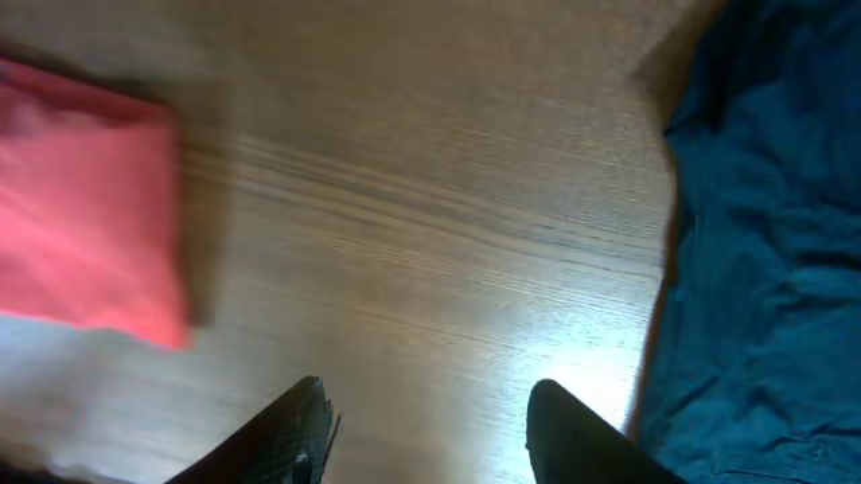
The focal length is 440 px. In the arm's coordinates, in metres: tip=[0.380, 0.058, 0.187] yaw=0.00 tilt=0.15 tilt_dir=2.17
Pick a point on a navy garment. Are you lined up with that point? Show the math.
Navy garment: pixel (767, 229)
Going straight down, the gripper lands at: (453, 202)
Gap right in the image ~ 0.183 m
Gap up in the image ~ -0.007 m
Image right, in the arm's axes = (cos(yaw), sin(yaw)) = (cos(0.00), sin(0.00)) = (1.000, 0.000)
Image up, in the arm's axes = (-sin(yaw), cos(yaw)) = (0.000, 1.000)
Move = gap right * image right + gap up * image up = 0.183 * (1.000, 0.000) + (-0.007) * (0.000, 1.000) = (0.183, -0.007) m
Target = tip + move = (0.380, 0.058) + (0.183, -0.007) = (0.563, 0.051) m
Distance to move = sqrt(0.183**2 + (-0.007)**2) = 0.183 m
Lined up (within 0.02 m)? 0.183 >= 0.02, so no
